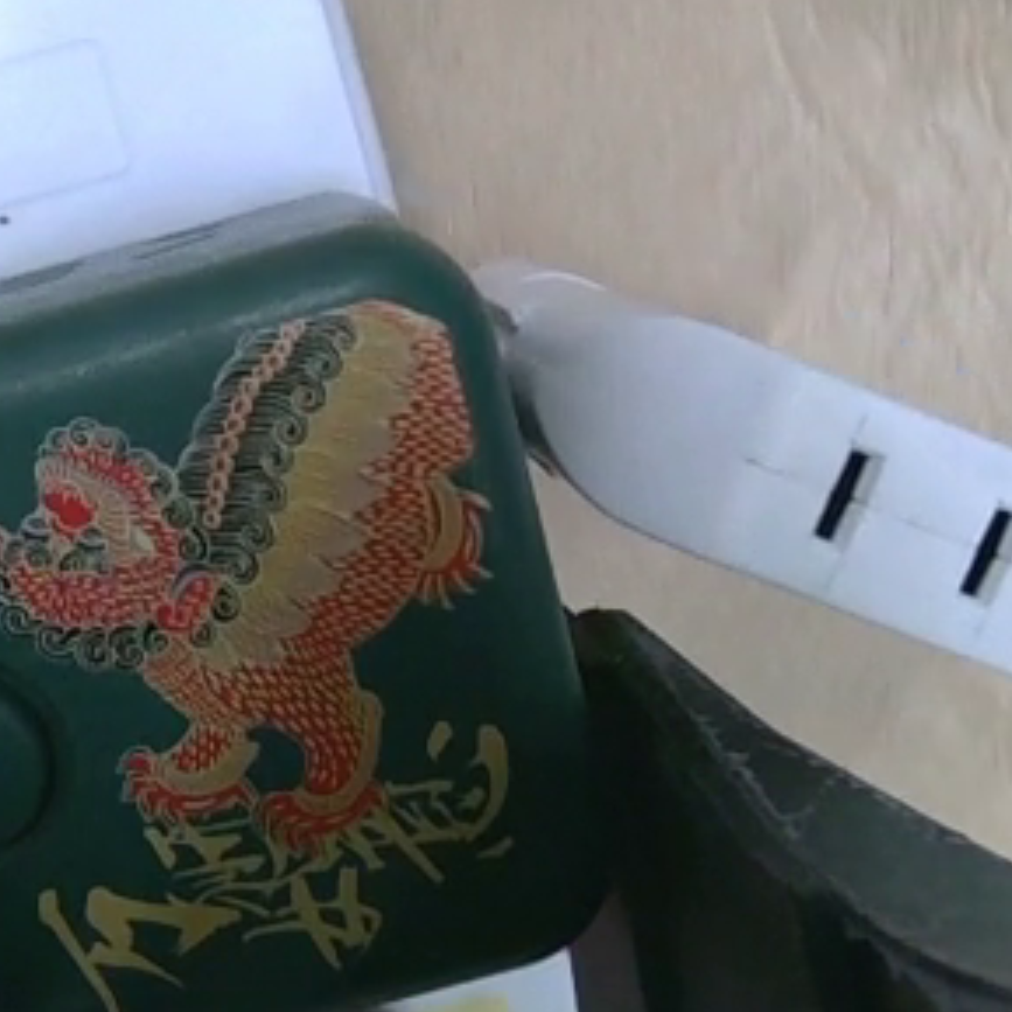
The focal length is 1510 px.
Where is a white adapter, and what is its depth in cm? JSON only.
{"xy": [751, 460], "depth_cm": 10.9}
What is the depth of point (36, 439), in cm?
9.9
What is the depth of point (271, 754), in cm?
10.5
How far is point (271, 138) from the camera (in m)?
0.152
